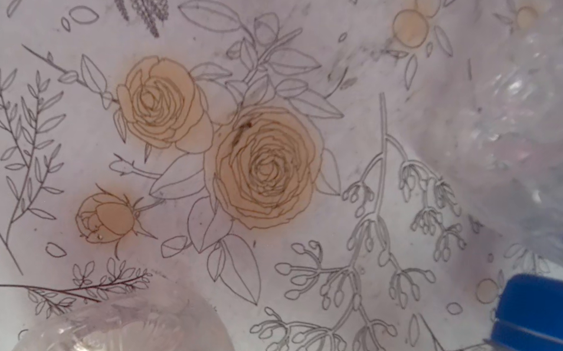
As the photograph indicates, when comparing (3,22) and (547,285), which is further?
(547,285)

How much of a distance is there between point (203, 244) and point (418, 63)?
0.309ft

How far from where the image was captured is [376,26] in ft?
0.51

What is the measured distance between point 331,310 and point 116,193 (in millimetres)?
87

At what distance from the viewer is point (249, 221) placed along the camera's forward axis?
0.14 metres

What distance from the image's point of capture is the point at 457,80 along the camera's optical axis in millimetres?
167

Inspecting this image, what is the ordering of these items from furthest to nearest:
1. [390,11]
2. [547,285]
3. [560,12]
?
[560,12]
[390,11]
[547,285]

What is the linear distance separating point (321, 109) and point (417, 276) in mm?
68

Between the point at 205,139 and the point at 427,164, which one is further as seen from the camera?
the point at 427,164

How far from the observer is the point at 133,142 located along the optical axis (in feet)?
0.41

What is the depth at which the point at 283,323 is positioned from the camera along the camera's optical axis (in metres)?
0.14

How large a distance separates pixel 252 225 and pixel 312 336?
0.148 ft

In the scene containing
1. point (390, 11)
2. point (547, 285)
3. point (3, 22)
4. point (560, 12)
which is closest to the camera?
point (3, 22)

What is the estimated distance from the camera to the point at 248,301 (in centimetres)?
13.9

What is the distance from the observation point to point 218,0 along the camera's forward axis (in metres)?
0.14

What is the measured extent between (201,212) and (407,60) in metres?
0.09

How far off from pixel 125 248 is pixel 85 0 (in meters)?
0.07

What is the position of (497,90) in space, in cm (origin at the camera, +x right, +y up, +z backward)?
(7.1, 2.5, -17.1)

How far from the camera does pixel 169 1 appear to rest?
5.20 inches

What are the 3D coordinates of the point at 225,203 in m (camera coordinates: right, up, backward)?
(-0.020, -0.009, -0.137)

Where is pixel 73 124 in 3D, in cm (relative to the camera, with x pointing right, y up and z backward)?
(-6.7, 1.6, -12.0)

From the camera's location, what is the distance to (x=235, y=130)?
0.14 metres
